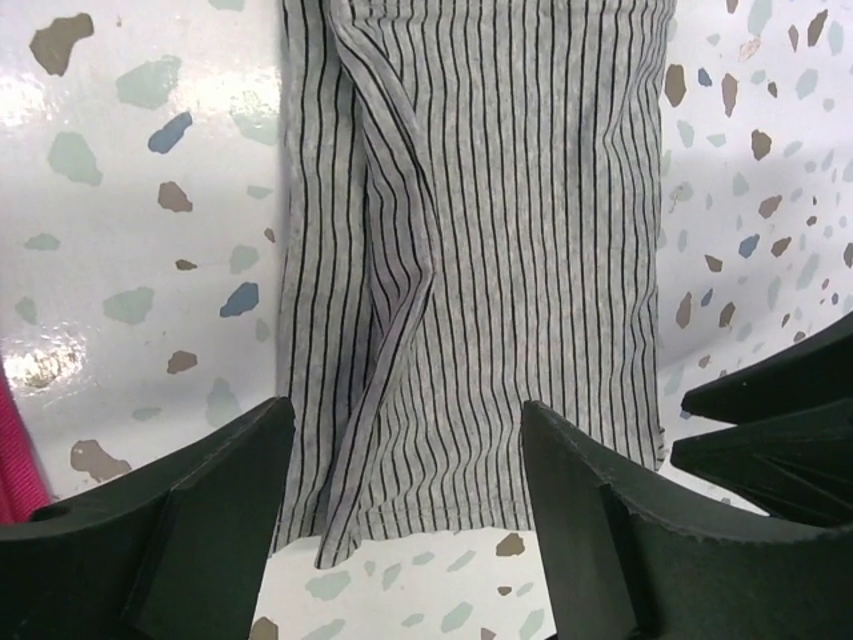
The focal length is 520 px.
<question>The pink cloth at (21, 487) sits toward which compass direction, east or west, if this photo was taken with the camera level and looking north?</question>
<answer>west</answer>
<question>Where would you grab the pink cloth at (21, 487), its left or right side, to pull it out toward the nearest side edge of the image?</question>
<answer>left</answer>
